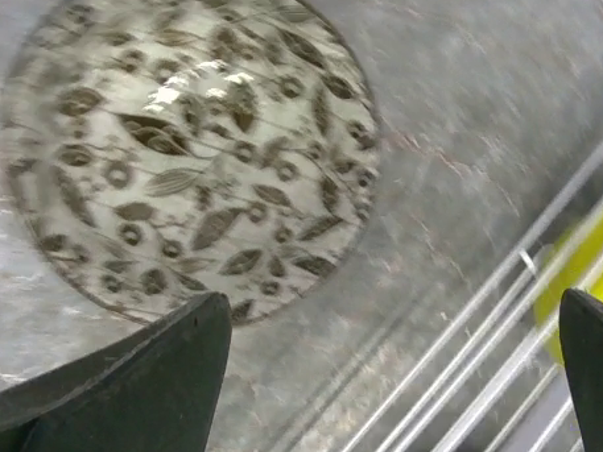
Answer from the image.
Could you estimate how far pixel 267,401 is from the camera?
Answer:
0.272 m
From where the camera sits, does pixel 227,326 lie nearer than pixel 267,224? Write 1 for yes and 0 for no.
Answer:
1
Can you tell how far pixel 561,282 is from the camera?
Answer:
0.253 m
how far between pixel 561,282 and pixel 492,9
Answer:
0.143 m
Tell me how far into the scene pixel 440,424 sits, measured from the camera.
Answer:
0.311 m
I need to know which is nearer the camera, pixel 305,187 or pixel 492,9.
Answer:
Pixel 305,187
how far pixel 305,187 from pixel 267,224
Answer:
0.022 m
